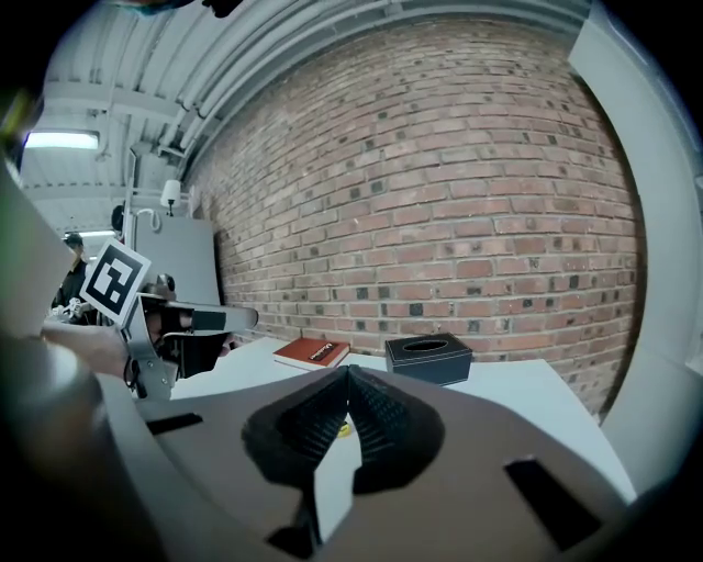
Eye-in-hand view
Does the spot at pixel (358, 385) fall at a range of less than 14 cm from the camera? Yes.
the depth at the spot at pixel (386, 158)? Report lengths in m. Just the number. 0.469
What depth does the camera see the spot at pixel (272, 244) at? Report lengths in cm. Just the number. 71.6
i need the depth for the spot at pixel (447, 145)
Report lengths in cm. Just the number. 38.3
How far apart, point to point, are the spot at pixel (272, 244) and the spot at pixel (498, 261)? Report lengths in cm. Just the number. 85.7
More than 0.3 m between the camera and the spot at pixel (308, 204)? Yes.
